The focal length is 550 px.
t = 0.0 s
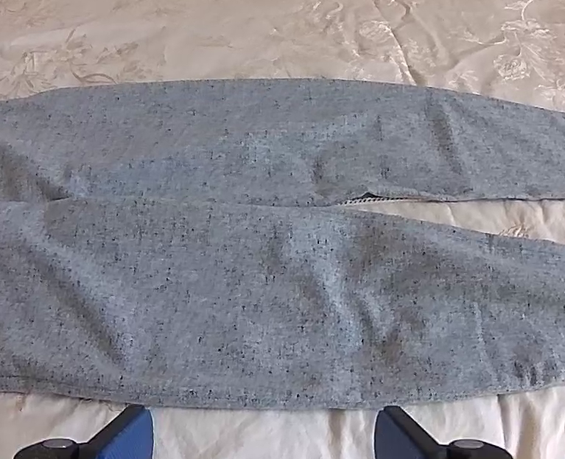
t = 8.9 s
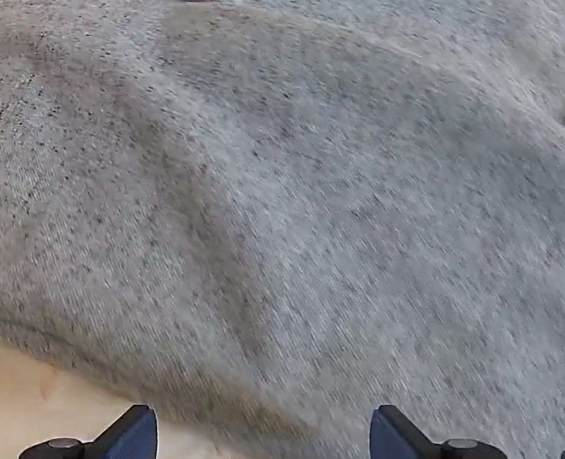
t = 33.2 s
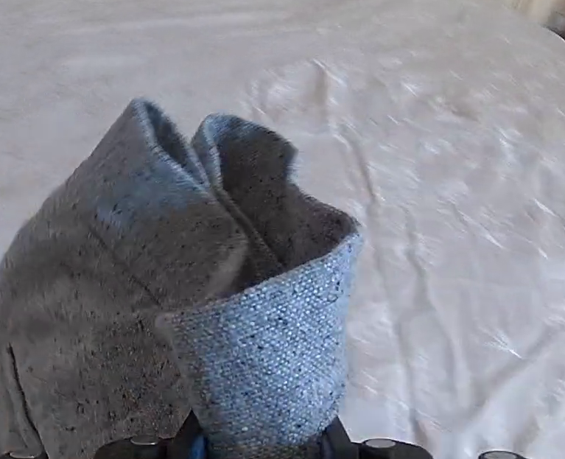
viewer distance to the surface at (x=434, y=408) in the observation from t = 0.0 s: 324 mm
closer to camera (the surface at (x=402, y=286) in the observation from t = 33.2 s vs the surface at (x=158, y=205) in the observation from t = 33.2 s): the surface at (x=158, y=205) in the observation from t = 33.2 s
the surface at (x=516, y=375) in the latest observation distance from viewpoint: 400 mm
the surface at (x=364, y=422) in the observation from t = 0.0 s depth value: 318 mm
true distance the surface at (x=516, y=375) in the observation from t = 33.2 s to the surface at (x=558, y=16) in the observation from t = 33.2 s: 1607 mm
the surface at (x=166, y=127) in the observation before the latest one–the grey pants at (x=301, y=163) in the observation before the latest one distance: 60 mm
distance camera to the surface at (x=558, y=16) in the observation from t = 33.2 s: 1560 mm
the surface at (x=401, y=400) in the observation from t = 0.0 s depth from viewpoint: 324 mm
